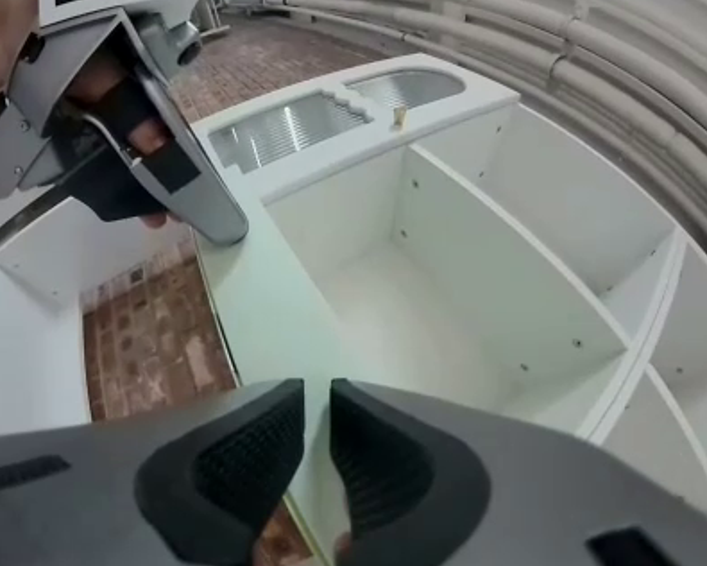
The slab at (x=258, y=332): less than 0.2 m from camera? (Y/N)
Y

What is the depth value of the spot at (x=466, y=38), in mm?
Looks like 913 mm.

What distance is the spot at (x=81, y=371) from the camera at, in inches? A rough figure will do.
16 in from the camera.

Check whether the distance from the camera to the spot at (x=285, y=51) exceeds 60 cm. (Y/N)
Y

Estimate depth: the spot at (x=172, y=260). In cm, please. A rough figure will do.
The spot at (x=172, y=260) sits about 64 cm away.

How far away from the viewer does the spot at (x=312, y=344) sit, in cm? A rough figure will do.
The depth is 13 cm.

